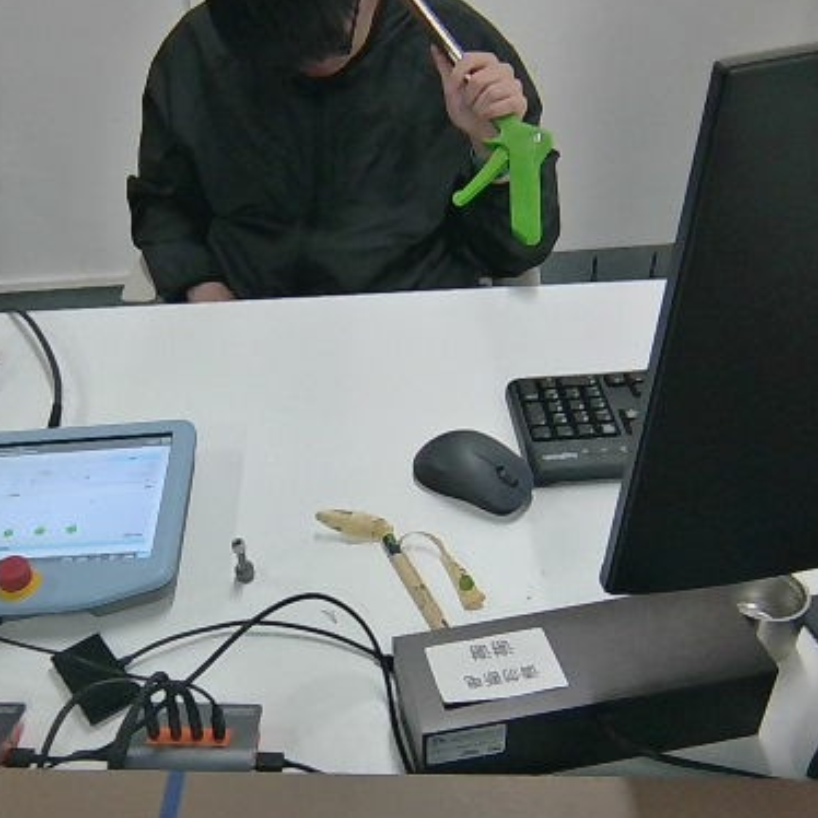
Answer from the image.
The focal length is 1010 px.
Q: I want to know how far the mouse is from the camera.
[a] 0.40 m
[b] 0.86 m
[c] 3.91 m
[d] 1.83 m
A: b
Q: Which is at less depth: the keyboard or the monitor at pixel [801, 440]?
[a] the monitor
[b] the keyboard
A: a
Q: How big is the mouse along its longest side?
[a] 0.19 m
[b] 0.35 m
[c] 0.05 m
[d] 0.10 m
A: d
